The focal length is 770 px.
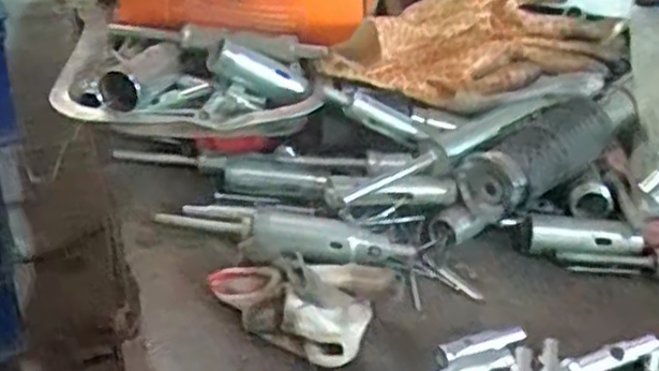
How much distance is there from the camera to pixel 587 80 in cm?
52.6

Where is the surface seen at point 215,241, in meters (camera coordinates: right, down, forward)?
(-0.068, 0.034, 0.463)

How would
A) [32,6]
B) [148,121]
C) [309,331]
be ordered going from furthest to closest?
[32,6] > [148,121] > [309,331]

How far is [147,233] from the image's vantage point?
1.546 feet

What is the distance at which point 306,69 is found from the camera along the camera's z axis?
1.743 ft

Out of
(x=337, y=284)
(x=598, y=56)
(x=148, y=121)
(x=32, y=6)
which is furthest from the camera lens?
(x=32, y=6)

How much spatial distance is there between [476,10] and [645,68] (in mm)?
124

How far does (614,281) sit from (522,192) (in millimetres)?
82

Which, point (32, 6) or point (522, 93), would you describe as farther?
point (32, 6)

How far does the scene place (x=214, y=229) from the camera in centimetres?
46.8

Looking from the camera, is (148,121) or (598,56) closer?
(148,121)

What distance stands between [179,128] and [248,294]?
143 mm

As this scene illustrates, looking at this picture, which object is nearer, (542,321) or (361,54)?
(542,321)

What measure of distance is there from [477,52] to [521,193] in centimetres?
12.9

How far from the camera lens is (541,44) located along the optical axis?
0.547 metres

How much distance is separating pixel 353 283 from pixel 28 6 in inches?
30.73

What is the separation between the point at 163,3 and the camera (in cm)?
53.8

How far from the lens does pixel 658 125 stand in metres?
0.516

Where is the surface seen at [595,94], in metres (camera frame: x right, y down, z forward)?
(0.179, -0.061, 0.530)

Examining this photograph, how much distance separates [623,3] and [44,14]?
725 millimetres

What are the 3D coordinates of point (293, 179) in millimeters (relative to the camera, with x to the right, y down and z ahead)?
(-24, -4, 508)

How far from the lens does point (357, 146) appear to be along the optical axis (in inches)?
20.42

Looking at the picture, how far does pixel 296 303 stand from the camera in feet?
1.270
